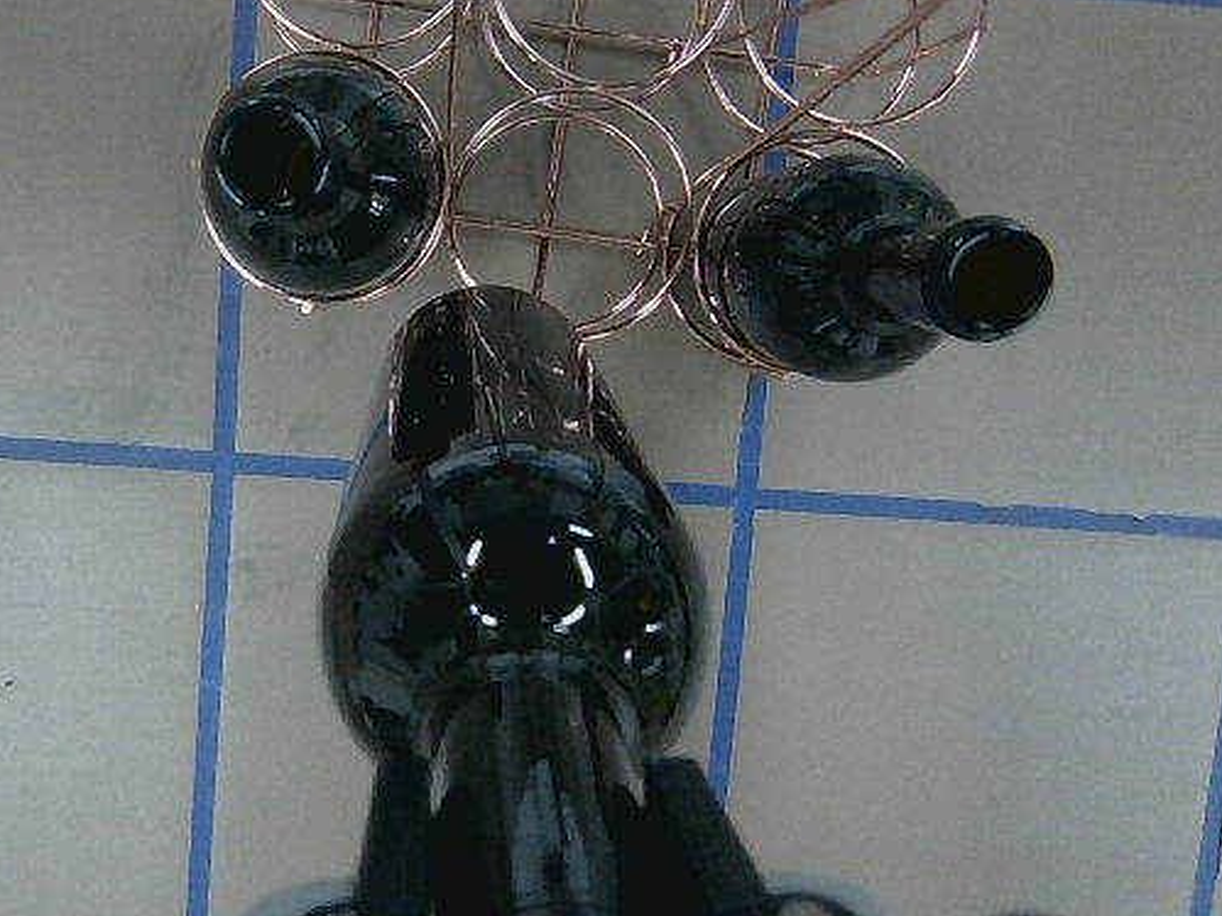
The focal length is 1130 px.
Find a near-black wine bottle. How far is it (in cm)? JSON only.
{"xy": [843, 263], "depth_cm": 32.4}
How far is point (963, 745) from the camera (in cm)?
52.7
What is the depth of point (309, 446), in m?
0.511
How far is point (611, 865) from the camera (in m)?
0.128
